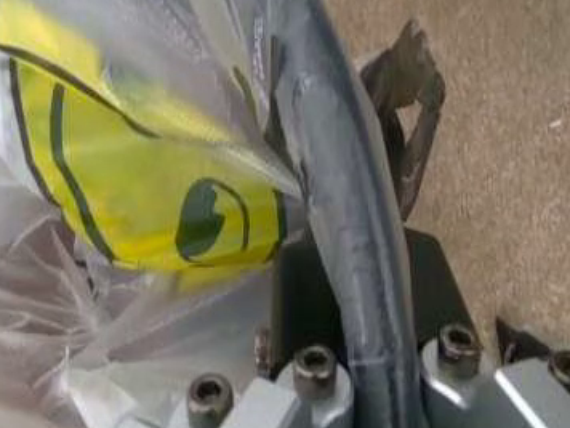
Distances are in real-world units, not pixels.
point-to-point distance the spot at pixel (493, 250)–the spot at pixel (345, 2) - 7.7 inches
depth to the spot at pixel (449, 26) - 16.1 inches
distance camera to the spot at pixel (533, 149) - 14.9 inches
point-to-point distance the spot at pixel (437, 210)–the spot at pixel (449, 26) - 4.3 inches
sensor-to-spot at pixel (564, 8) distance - 14.8 inches
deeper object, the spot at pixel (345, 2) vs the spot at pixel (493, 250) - the spot at pixel (345, 2)
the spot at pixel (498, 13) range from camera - 15.5 inches
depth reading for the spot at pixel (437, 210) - 15.8 inches
